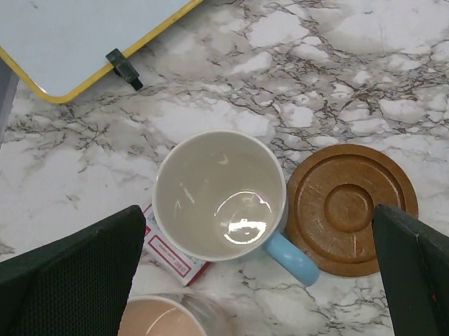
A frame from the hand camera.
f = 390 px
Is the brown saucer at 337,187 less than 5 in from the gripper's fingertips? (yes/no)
no

